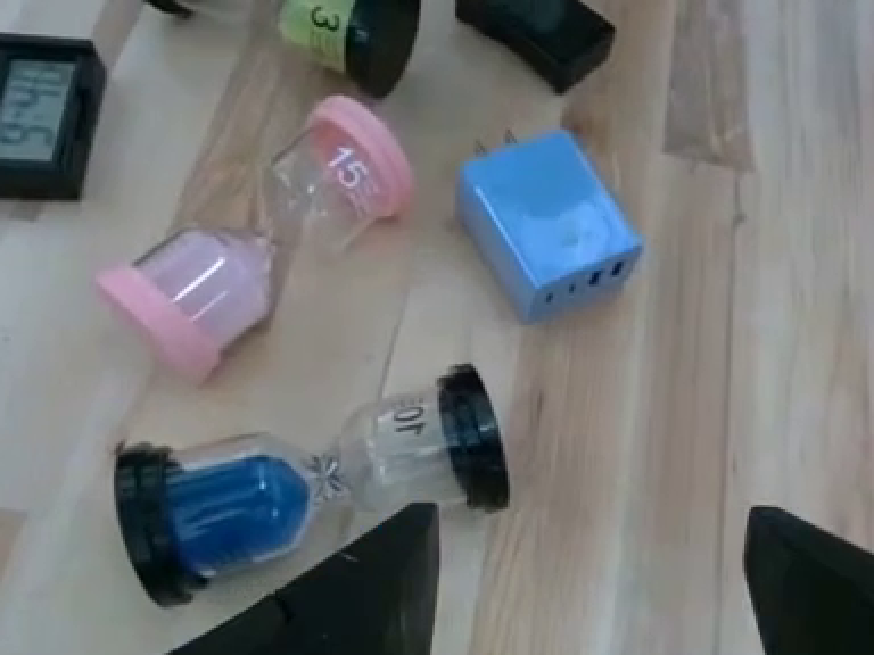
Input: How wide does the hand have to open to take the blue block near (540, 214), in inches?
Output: About 1.9 in, judging by the image.
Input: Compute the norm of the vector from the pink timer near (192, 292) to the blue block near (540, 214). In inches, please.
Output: Roughly 4.5 in.
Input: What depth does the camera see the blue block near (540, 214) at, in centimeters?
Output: Depth: 25.5 cm.
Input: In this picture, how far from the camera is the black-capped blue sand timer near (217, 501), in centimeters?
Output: About 19.7 cm.
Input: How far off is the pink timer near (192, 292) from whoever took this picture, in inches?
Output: Roughly 8.7 in.
